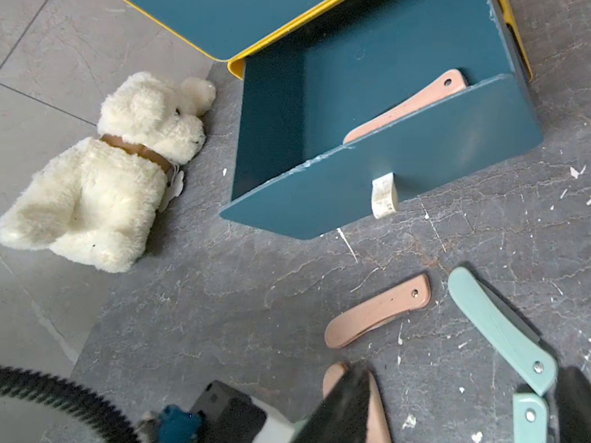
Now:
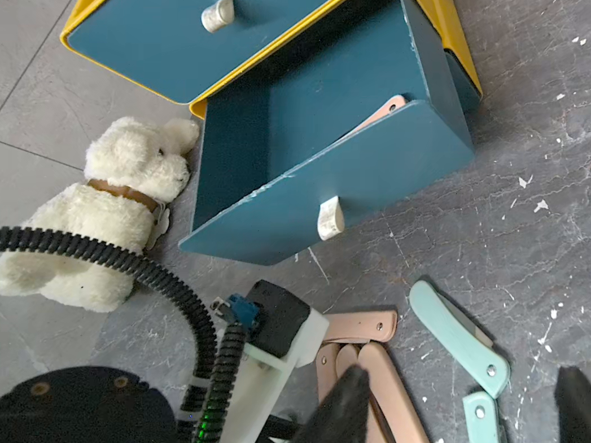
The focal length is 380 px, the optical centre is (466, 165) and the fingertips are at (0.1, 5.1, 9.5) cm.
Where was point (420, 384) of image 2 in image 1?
[456, 373]
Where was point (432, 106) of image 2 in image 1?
[517, 83]
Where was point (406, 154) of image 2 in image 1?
[475, 134]
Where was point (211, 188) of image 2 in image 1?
[249, 154]
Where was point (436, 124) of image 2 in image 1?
[516, 103]
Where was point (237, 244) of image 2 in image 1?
[278, 216]
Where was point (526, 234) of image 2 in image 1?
[577, 227]
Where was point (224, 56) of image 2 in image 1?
[274, 11]
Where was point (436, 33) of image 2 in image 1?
[500, 5]
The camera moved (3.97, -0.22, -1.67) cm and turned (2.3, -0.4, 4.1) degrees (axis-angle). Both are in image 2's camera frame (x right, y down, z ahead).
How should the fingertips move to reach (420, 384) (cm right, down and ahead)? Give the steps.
In image 1: (456, 373)
Lens distortion: small
With the camera's turn undone = (456, 373) rotated by (-2.3, 0.4, -4.1) degrees = (474, 393)
Shift in x = 474 - 420 = 54 px
Pixels from centre = 474 - 466 = 8 px
Depth = (focal length × move right - pixels from centre × move ahead) / shift = (380 × 3.97 - 8 × (-1.67)) / 54 = (1508.6 - (-13.36)) / 54 = 1521.96 / 54 = 28.2 cm
Right of the camera ≈ -3.4 cm
Down from the camera ≈ 15.2 cm
From the fingertips = (right, down, depth) - fingertips = (-3.4, 15.2, 28.2) - (0.1, 5.1, 9.5) = (-3.5, 10.1, 18.7) cm
Between the fingers? no
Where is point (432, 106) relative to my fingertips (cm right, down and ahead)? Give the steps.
In image 1: (517, 83)
Lens distortion: small
With the camera's turn undone = (517, 83) rotated by (-2.3, 0.4, -4.1) degrees = (514, 95)
Shift in x = 514 - 432 = 82 px
Pixels from centre = 514 - 466 = 48 px
Depth = (focal length × move right - pixels from centre × move ahead) / shift = (380 × 3.97 - 48 × (-1.67)) / 82 = (1508.6 - (-80.16)) / 82 = 1588.76 / 82 = 19.4 cm
Right of the camera ≈ -1.8 cm
Down from the camera ≈ -2.8 cm
From the fingertips = (right, down, depth) - fingertips = (-1.8, -2.8, 19.4) - (0.1, 5.1, 9.5) = (-1.9, -7.9, 9.9) cm
Between the fingers? no
